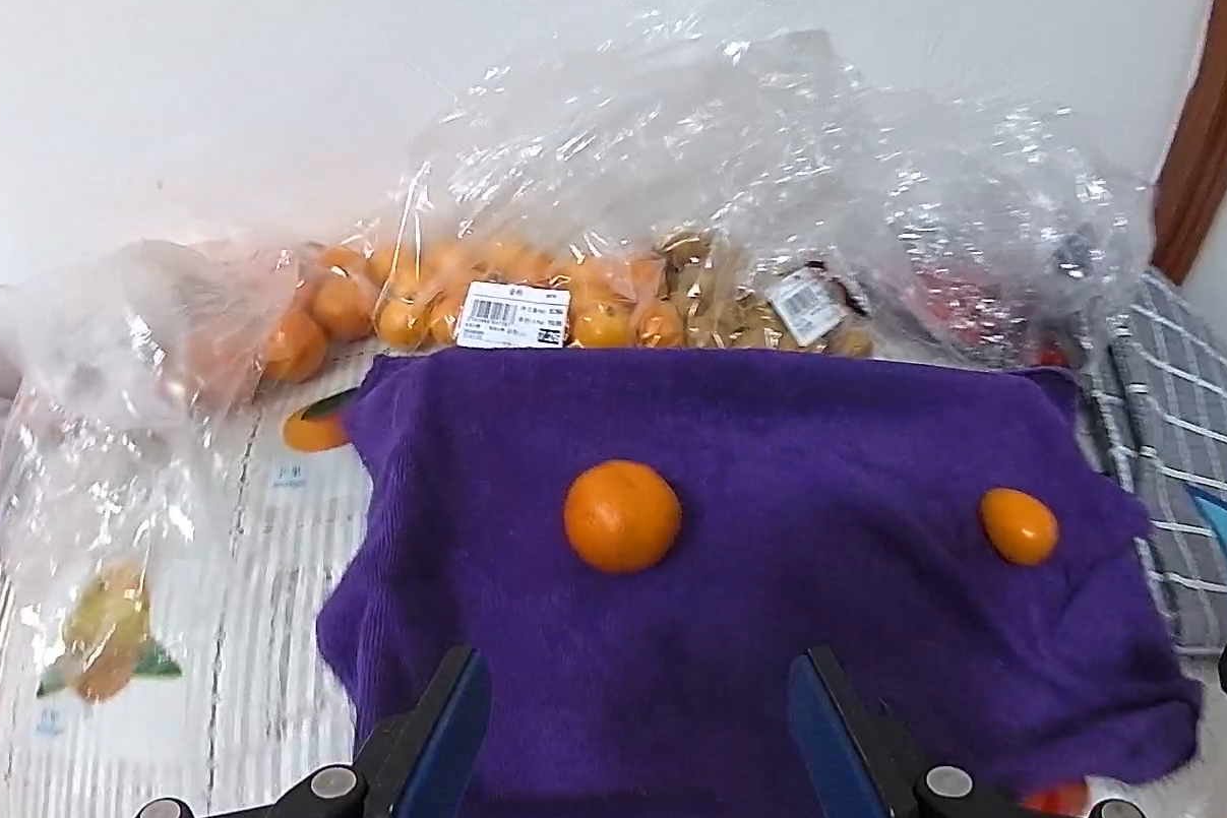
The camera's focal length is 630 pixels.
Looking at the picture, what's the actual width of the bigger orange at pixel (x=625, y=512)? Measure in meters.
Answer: 0.044
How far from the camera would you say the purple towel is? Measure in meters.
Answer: 0.202
